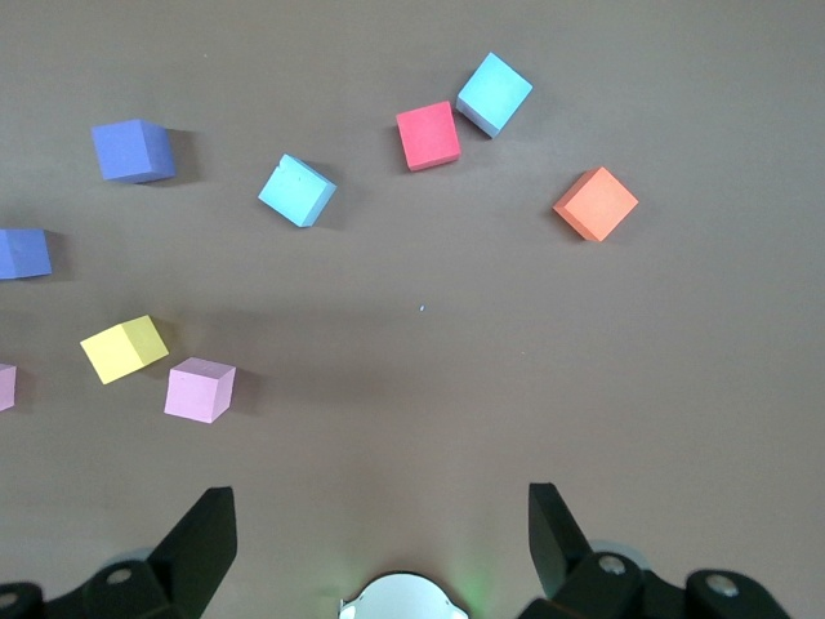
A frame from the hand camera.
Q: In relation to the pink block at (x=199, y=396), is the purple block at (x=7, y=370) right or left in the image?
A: left
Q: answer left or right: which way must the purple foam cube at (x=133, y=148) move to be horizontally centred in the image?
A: right
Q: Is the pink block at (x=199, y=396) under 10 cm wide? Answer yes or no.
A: yes
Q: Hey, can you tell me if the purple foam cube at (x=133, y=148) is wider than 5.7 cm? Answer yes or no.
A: yes
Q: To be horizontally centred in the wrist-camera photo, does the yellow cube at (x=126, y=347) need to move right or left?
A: right
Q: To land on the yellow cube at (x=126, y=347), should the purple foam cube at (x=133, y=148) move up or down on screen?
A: down
